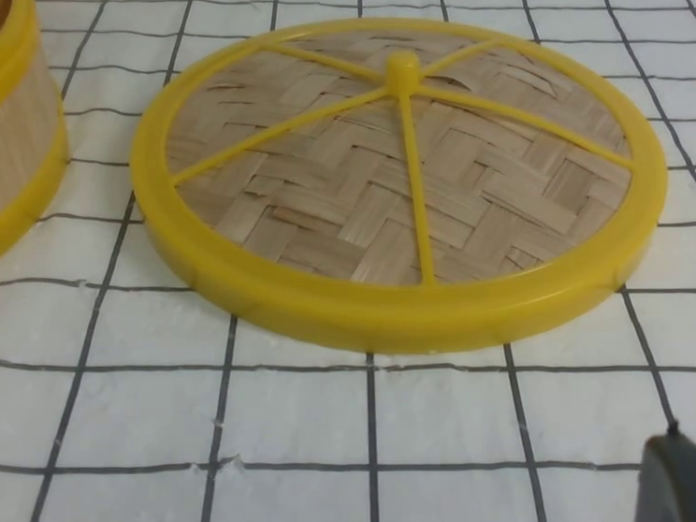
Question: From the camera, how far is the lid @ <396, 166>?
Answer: Around 33.3 cm

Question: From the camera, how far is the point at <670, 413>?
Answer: Around 27.9 cm

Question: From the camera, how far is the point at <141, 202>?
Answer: Around 33.4 cm

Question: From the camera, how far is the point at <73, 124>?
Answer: Around 40.8 cm

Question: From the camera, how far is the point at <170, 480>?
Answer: Around 26.1 cm

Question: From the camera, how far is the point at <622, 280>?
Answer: Around 32.1 cm

